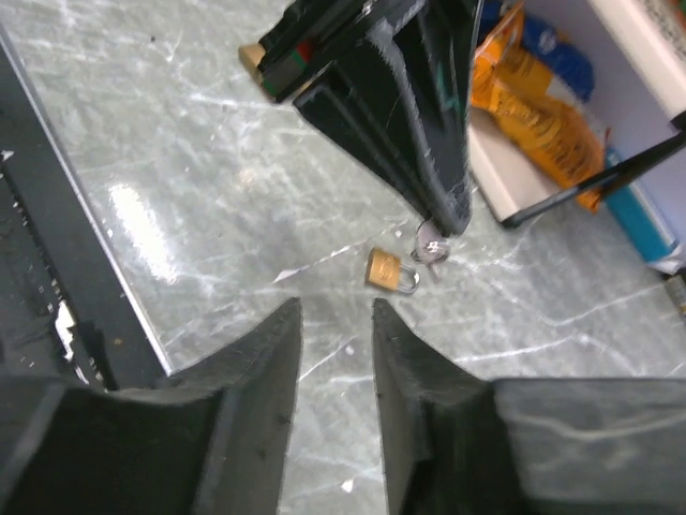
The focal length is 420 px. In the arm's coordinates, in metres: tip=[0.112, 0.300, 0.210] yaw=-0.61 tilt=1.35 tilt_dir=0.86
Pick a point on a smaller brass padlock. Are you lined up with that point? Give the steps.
Smaller brass padlock: at (384, 268)
Where the gripper would land if it went straight down: (233, 387)
Gap right in the picture ≈ 0.129 m
Gap up in the picture ≈ 0.121 m
Picture right, in the arm's axes = (cos(yaw), sin(yaw)) = (cos(-0.61), sin(-0.61)) = (0.820, -0.573)
Picture up, in the arm's axes = (-sin(yaw), cos(yaw)) = (0.573, 0.820)
Move = gap right × picture right + gap up × picture up = 0.129 × (0.820, -0.573) + 0.121 × (0.573, 0.820) = (0.175, 0.025) m
Target = tip + move = (0.112, 0.300) + (0.175, 0.025) = (0.287, 0.325) m
Distance to move = √(0.175² + 0.025²) = 0.177 m
Lined up (within 0.02 m)? 0.177 ≥ 0.02, so no
